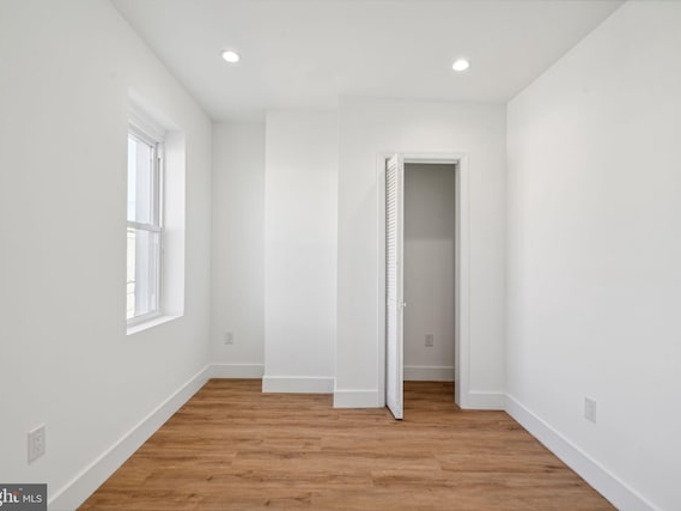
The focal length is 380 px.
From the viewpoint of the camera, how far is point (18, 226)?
5.08 ft

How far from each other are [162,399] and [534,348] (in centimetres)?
281

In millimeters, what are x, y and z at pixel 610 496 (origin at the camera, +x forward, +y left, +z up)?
(1991, -1428, -1269)

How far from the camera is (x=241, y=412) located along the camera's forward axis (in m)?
3.14

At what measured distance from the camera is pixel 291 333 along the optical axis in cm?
368

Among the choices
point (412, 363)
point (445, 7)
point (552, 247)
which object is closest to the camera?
point (445, 7)

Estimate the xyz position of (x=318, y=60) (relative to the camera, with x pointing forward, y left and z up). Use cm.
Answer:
(270, 15, 138)

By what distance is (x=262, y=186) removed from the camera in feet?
13.3

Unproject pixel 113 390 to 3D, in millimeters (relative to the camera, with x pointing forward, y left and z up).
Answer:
(2215, 1303, -776)

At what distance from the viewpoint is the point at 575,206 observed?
7.78 ft

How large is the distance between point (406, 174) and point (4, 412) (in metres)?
3.57

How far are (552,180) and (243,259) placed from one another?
115 inches

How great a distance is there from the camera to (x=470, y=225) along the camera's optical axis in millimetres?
3283

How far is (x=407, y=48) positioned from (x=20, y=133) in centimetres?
216

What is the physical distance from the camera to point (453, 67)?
108 inches

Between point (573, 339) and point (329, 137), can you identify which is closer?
point (573, 339)

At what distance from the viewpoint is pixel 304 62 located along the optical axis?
2737 millimetres

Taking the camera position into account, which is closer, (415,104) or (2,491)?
(2,491)

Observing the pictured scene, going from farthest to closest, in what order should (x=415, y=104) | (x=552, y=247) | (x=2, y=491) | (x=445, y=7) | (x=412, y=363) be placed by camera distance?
(x=412, y=363) → (x=415, y=104) → (x=552, y=247) → (x=445, y=7) → (x=2, y=491)

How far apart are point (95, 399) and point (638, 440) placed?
2.79 m

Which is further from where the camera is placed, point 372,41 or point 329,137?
point 329,137

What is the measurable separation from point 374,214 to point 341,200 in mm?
306

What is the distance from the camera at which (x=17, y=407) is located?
5.05 ft
